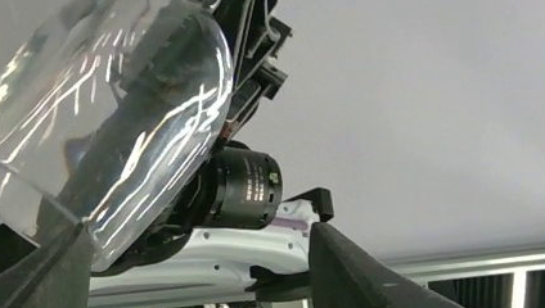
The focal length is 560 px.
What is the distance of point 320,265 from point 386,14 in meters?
0.69

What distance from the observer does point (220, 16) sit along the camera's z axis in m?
0.23

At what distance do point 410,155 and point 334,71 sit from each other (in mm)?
176

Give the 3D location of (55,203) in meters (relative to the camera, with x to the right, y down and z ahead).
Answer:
(-0.060, 0.014, 0.149)

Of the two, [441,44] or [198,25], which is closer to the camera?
[198,25]

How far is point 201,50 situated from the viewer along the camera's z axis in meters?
0.18

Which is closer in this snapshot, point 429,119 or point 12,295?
point 12,295

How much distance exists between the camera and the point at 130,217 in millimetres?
162

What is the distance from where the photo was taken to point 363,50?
788 millimetres

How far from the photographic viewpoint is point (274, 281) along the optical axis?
55.8 cm

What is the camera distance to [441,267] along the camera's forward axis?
905 millimetres

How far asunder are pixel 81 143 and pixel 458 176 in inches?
31.02

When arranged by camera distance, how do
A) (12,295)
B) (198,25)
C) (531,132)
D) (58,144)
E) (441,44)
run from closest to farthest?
(12,295) → (58,144) → (198,25) → (441,44) → (531,132)

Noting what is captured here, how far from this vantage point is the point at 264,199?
38.1cm

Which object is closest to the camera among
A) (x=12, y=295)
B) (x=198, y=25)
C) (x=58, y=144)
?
(x=12, y=295)

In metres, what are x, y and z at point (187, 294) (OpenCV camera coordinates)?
(-0.139, 0.227, 0.881)

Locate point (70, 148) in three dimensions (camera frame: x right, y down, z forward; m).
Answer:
(-0.057, -0.002, 0.151)

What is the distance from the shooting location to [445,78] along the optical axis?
810 mm

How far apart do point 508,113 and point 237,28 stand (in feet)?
2.26

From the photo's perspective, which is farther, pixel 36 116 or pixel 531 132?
pixel 531 132

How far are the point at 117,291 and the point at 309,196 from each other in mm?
465

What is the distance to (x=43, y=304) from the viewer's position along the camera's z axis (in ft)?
0.30
